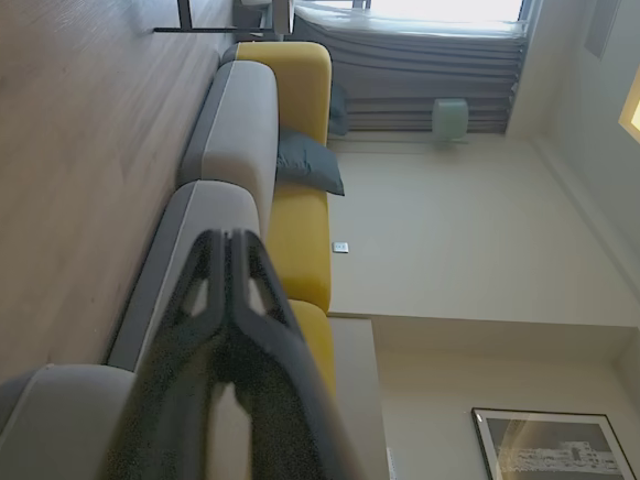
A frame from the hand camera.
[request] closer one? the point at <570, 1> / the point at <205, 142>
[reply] The point at <205, 142>
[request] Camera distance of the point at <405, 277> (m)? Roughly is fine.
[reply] 2.8 m
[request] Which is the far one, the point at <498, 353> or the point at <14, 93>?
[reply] The point at <498, 353>
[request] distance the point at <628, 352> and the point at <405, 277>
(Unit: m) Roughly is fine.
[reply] 1.0 m
